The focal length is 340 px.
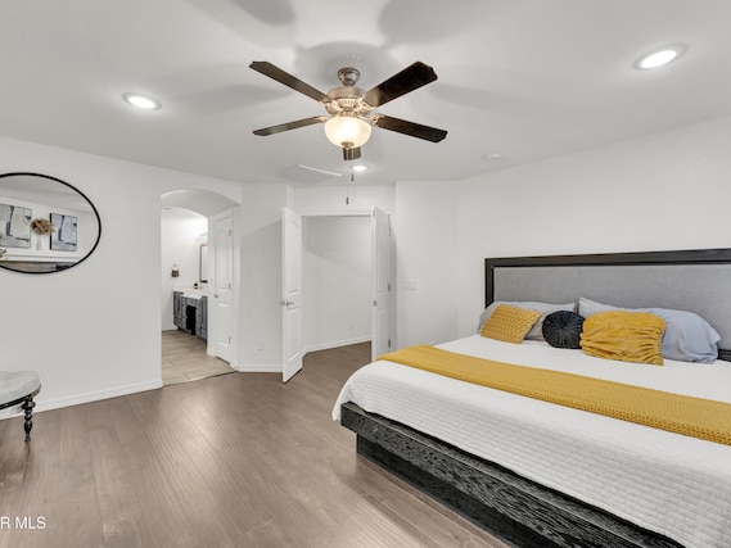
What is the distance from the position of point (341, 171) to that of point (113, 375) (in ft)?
10.5

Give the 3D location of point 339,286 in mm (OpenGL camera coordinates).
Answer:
(-441, -221, -5901)

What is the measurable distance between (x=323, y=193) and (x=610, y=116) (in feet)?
10.5

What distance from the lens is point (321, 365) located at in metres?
4.72

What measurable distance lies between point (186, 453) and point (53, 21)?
8.41ft

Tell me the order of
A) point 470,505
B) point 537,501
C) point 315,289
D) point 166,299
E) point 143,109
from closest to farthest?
point 537,501 → point 470,505 → point 143,109 → point 315,289 → point 166,299

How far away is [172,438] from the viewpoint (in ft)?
8.56

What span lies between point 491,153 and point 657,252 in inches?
65.6

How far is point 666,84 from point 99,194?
475 cm

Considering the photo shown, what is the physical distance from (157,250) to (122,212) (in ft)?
1.64

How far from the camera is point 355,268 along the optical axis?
606 cm

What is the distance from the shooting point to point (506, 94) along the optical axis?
2230 mm

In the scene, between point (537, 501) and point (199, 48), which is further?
point (199, 48)

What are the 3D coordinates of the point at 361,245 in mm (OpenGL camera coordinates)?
(-65, 503, -6051)

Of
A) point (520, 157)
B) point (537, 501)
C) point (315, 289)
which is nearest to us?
point (537, 501)

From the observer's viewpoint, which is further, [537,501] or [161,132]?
[161,132]

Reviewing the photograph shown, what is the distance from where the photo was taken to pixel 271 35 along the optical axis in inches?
66.0

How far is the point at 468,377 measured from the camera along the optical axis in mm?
1986

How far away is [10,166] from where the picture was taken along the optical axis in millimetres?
3013

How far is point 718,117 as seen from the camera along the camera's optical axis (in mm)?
2617

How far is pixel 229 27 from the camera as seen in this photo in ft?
5.31

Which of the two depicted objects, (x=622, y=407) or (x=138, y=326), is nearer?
(x=622, y=407)

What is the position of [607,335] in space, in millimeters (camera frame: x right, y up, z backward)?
(1825, -465, -2563)
